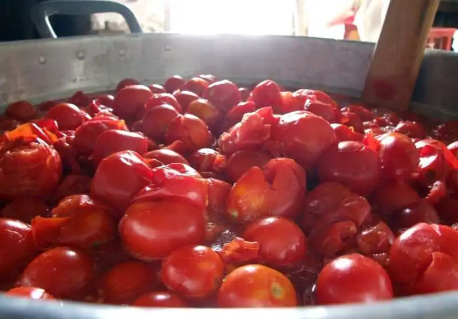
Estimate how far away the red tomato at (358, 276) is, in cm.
43.5
